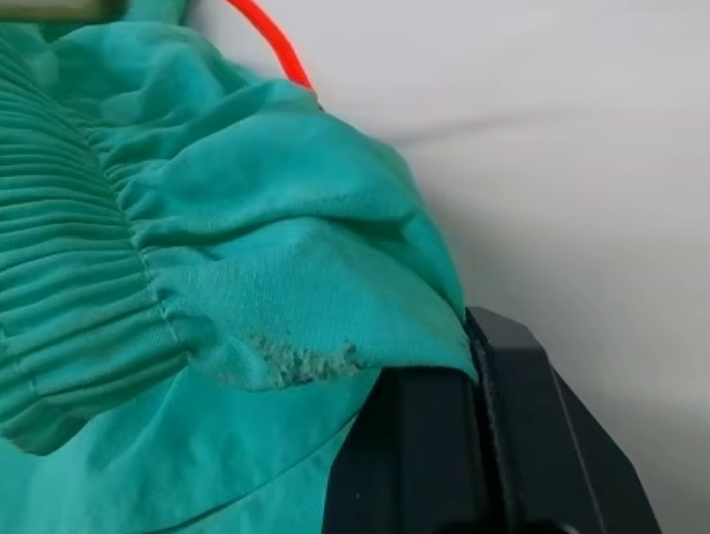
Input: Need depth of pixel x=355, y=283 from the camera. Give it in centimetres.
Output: I'd say 8.0 centimetres.
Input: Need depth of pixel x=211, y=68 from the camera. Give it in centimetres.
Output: I'd say 14.6 centimetres.
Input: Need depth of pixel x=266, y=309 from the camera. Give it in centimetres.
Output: I'd say 8.1 centimetres.
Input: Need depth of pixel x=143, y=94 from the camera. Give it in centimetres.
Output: I'd say 13.6 centimetres.
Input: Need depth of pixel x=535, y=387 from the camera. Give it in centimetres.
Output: I'd say 6.8 centimetres.
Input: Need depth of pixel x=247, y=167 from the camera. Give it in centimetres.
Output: I'd say 10.4 centimetres.
